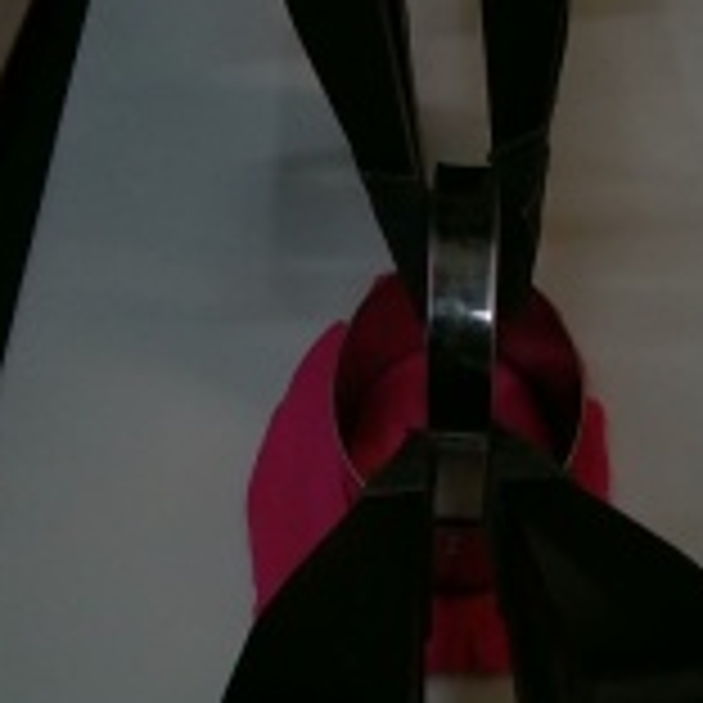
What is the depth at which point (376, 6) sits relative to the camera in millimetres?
133

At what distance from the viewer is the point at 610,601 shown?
8.3 centimetres

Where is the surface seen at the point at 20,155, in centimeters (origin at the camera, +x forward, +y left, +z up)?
(20.4, 8.9, 4.0)

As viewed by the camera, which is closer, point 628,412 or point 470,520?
point 470,520

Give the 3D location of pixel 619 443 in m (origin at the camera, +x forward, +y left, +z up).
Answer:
(0.152, -0.060, -0.016)

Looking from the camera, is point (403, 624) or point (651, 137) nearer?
point (403, 624)

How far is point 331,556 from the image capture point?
105 millimetres

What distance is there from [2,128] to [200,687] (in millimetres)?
136

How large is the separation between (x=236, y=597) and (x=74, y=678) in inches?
1.28

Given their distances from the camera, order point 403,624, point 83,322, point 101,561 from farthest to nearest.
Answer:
point 83,322, point 101,561, point 403,624

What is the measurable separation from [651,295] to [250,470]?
0.329ft

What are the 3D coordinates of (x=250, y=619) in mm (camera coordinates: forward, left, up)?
(144, 20, -40)

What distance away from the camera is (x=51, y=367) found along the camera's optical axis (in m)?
0.17

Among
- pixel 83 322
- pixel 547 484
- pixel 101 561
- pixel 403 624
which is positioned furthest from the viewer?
pixel 83 322

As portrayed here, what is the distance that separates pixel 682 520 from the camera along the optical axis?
14.3 centimetres

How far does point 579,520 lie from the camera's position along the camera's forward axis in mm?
106

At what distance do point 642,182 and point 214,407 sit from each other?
0.383 feet

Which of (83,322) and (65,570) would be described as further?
(83,322)

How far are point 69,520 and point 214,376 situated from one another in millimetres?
38

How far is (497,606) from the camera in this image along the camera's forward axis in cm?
13.2

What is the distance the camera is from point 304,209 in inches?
7.38

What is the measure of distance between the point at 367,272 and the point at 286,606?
9.5 cm

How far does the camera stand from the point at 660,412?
0.15 m
